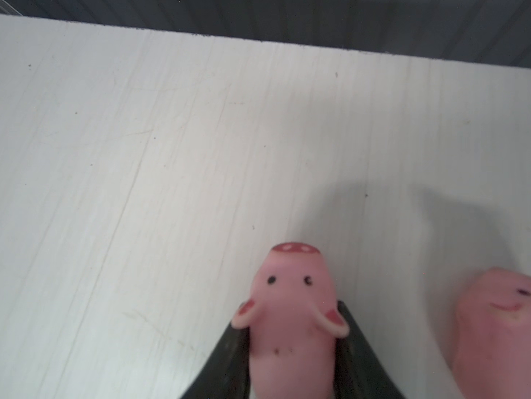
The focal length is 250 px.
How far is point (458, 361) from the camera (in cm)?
8.4
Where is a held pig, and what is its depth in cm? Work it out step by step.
Position in the image: (293, 303)
Edges: (250, 339), (337, 310)
Apparent size = sqrt((337 - 250)^2 + (339 - 310)^2) = 92 px
Real size: about 2.8 cm
Depth = focal length * real size / apparent size = 250 * 2.8 / 92 = 7.6 cm
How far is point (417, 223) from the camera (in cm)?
10.5
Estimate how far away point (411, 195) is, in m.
0.11
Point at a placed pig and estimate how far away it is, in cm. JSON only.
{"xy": [515, 325], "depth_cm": 7.1}
